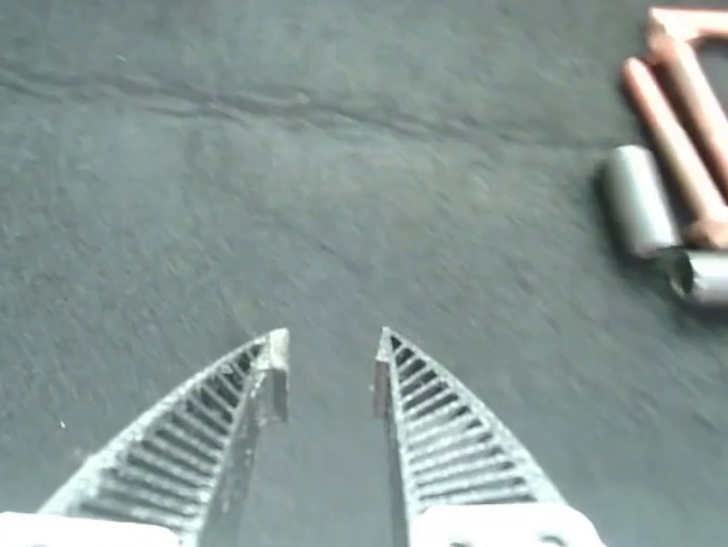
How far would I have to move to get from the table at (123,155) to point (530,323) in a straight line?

15.6 centimetres

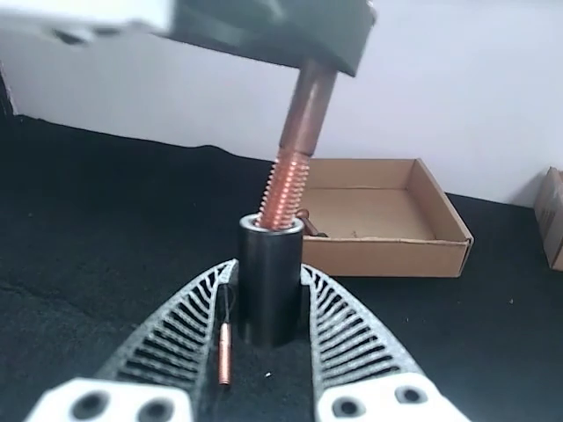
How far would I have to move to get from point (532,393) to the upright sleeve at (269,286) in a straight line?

23.0 centimetres

